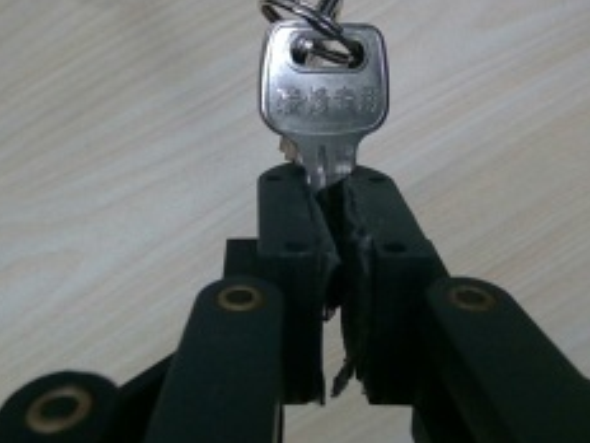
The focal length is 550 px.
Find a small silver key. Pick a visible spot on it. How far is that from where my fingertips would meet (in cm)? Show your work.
Where the fingertips would meet: pixel (324, 207), depth ≈ 11.4 cm
Small silver key: pixel (324, 100), depth ≈ 11.5 cm
Ahead = object depth − fingertip depth = 11.5 − 11.4 = 0.1 cm
Right of the fingertips ≈ 0.0 cm
Down from the fingertips ≈ -2.2 cm
Straight-line distance = √(ahead² + right² + down²) = √(0.1² + 0.0² + (-2.2)²) = 2.2 cm
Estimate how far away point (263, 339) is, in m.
0.06
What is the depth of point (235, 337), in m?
0.06
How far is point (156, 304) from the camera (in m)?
0.23
